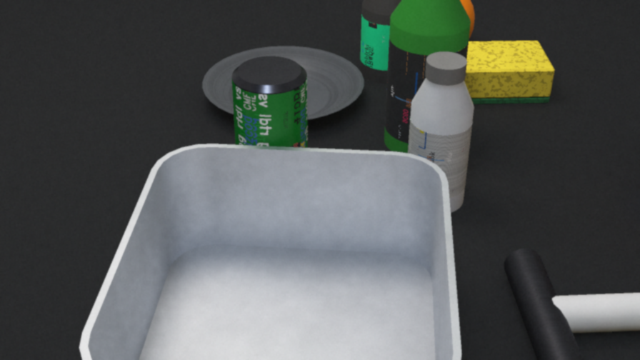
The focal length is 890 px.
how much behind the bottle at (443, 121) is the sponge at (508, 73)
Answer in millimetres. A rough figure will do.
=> 179
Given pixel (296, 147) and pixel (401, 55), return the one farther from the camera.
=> pixel (401, 55)
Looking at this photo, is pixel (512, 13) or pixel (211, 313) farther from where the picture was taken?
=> pixel (512, 13)
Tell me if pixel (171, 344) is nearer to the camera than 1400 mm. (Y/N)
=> Y
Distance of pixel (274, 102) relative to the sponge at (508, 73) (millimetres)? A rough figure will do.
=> 315
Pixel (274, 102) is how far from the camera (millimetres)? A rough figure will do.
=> 608
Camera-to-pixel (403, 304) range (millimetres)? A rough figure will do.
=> 616
